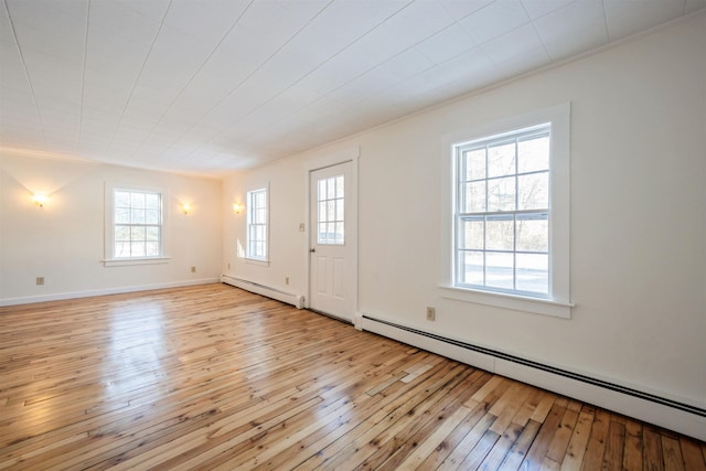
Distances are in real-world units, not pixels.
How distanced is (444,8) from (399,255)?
2.24 metres

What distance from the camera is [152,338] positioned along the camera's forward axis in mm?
3389

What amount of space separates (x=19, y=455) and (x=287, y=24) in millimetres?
2786

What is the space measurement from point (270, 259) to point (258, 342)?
7.77ft

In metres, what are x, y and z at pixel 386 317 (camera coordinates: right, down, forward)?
(0.38, 0.93, 3.49)

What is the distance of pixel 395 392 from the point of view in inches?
89.8

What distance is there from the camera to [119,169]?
5688mm

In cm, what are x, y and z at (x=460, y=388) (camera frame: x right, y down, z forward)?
(82, 117, 234)

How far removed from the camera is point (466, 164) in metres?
2.92

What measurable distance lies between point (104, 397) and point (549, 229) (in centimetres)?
350

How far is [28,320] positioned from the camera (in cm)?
398

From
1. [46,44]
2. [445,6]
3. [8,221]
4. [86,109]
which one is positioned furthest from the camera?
[8,221]

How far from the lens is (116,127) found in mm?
3631

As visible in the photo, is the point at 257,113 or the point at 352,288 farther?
the point at 352,288

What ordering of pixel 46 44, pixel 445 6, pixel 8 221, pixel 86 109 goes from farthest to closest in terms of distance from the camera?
pixel 8 221 > pixel 86 109 > pixel 46 44 > pixel 445 6

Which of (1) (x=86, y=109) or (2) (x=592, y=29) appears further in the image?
(1) (x=86, y=109)

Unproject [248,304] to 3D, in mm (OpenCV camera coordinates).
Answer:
(-1681, 1121, 4930)

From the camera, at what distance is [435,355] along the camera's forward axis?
2.95 m

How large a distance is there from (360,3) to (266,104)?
1.58 meters

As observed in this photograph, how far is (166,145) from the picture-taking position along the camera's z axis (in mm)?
4344

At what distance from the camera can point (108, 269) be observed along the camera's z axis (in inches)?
221

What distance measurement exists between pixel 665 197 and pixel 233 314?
4.60 metres
